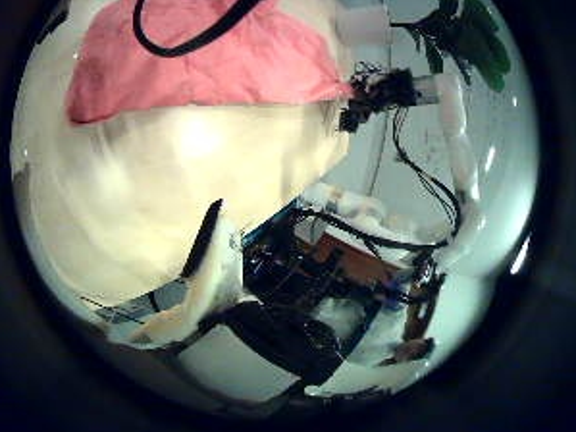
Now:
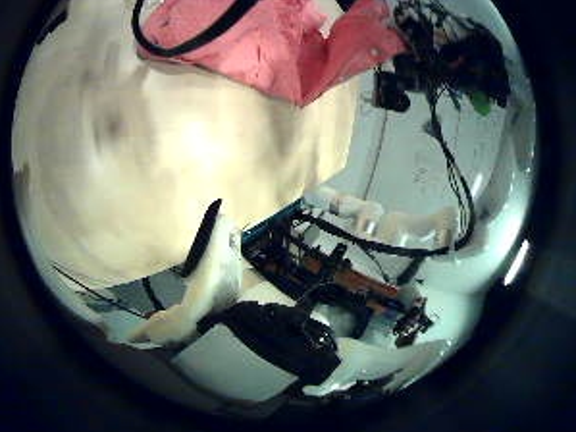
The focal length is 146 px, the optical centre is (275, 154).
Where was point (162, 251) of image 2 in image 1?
[154, 272]
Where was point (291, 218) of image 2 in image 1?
[293, 216]
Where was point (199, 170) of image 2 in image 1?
[161, 207]
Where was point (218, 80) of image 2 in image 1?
[150, 117]
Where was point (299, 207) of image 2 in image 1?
[298, 206]
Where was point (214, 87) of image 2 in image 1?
[148, 127]
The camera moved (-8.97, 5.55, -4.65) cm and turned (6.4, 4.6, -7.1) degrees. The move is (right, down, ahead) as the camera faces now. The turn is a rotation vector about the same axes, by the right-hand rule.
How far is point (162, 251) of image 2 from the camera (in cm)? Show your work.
Same point in image 1: (154, 272)
Lens distortion: too large to triangulate
Estimated depth ≈ 17.6 cm
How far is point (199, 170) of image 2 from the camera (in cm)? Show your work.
Same point in image 1: (161, 207)
Lens distortion: too large to triangulate
Estimated depth ≈ 20.8 cm
